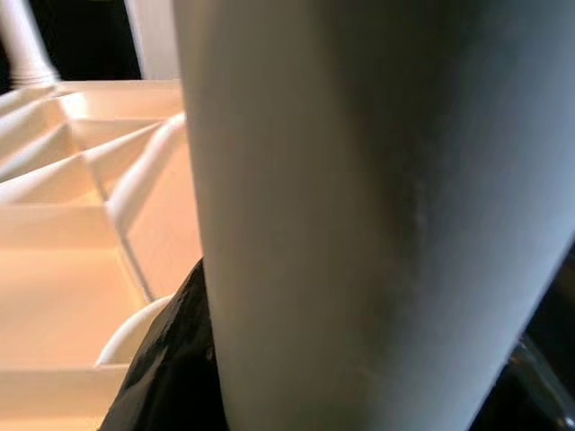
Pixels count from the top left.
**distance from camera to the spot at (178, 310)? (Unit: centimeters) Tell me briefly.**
The spot at (178, 310) sits 7 cm from the camera.

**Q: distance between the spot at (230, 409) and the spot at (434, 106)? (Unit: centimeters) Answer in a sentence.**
The Euclidean distance from the spot at (230, 409) to the spot at (434, 106) measures 6 cm.

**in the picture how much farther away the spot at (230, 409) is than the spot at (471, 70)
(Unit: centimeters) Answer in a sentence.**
Taking the spot at (471, 70) as the reference, the spot at (230, 409) is farther away by 2 cm.

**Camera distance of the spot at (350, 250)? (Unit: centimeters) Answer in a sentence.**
The spot at (350, 250) lies at roughly 5 cm from the camera.

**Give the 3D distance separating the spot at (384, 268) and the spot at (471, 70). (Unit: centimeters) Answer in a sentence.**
The Euclidean distance from the spot at (384, 268) to the spot at (471, 70) measures 3 cm.

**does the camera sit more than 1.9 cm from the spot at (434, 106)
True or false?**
true

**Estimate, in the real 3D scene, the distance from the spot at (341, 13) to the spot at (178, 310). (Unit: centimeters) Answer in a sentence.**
The straight-line distance between the spot at (341, 13) and the spot at (178, 310) is 5 cm.

